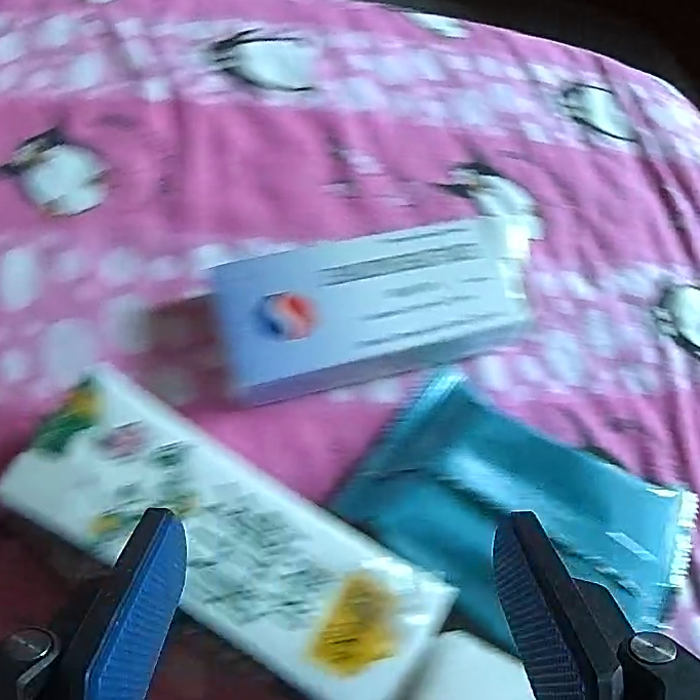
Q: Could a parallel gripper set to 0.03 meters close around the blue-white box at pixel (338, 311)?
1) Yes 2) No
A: 2
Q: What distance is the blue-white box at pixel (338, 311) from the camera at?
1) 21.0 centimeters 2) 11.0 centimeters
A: 1
